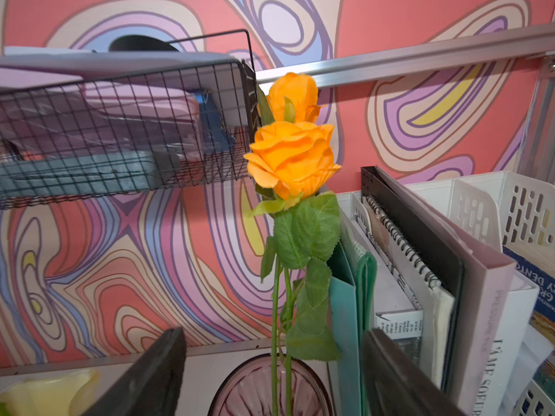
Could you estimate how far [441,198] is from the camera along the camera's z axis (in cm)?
39.5

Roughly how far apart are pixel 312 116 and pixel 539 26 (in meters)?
0.317

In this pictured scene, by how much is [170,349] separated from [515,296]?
9.57 inches

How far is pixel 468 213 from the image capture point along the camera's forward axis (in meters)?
0.361

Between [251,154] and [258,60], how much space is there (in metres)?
0.242

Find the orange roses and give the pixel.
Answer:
[291,158]

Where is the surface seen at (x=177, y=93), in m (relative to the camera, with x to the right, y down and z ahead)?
(-0.090, -0.096, 0.212)

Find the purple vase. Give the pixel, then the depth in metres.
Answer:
[243,392], 0.213 metres

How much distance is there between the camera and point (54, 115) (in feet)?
0.634

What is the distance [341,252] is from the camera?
17.6cm

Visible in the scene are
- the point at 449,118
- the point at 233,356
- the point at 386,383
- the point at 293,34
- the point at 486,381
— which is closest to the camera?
the point at 386,383

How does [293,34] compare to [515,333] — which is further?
[293,34]

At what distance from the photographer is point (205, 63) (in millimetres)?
178

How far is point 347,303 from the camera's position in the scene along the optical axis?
6.24 inches

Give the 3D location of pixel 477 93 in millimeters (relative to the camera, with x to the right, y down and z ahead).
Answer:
(304, -163, 359)

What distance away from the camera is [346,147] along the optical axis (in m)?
0.392

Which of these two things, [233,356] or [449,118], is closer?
[449,118]

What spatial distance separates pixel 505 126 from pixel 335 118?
0.884ft

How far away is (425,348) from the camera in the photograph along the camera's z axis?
0.650 ft
